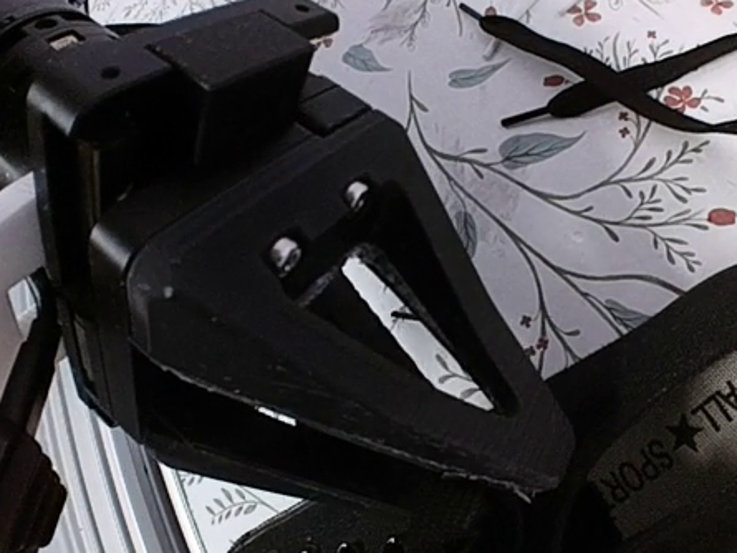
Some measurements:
### Find the depth of pixel x=303, y=388. Report lengths in millimetres. No need to be exact. Tell me briefly.
About 83mm.

### Find the depth of pixel x=207, y=413. Report lengths in millimetres. No need to be exact. Tell me briefly.
About 113mm.

### Find the depth of pixel x=350, y=19. Report lengths in millimetres. No need to be exact. Tell me briefly.
About 267mm.

### Find the depth of pixel x=510, y=371. Report lengths in millimetres. No need to be exact. Tell me briefly.
About 102mm.

### Find the depth of pixel x=338, y=282. Report lengths in millimetres. No need to be exact. Tell me briefly.
About 148mm.

### Find the depth of pixel x=143, y=35. Report lengths in millimetres. No need to be exact. Tell me briefly.
About 81mm.

### What depth would a depth sensor at the camera report for pixel x=95, y=548 in millimetres? No need to be exact. Tell me briefly.
I'd estimate 269mm.

